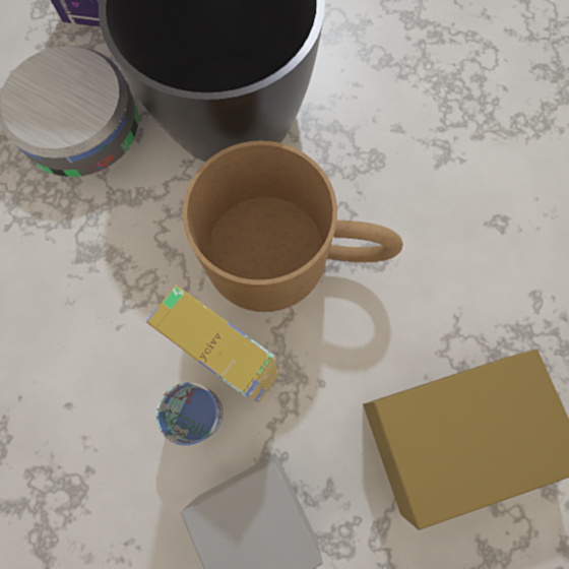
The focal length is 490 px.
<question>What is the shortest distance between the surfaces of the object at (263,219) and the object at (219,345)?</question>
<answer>around 0.8 inches</answer>
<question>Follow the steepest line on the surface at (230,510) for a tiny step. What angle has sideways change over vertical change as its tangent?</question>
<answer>around 90°</answer>
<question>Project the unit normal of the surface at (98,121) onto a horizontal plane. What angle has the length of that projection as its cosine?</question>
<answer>around 90°</answer>
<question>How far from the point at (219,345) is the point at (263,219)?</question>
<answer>around 5.6 inches</answer>
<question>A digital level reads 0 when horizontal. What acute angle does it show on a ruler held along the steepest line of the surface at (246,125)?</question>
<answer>around 84°</answer>
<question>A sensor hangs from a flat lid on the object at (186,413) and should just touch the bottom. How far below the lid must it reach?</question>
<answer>around 1.0 inches</answer>
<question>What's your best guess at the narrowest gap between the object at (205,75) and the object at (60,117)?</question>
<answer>around 0.5 inches</answer>
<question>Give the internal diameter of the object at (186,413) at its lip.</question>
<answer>around 1.2 inches</answer>
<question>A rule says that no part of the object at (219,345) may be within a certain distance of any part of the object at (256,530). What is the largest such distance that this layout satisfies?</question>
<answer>around 1.2 inches</answer>
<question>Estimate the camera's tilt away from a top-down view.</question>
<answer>around 15°</answer>
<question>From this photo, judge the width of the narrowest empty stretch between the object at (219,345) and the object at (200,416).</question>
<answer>around 0.4 inches</answer>
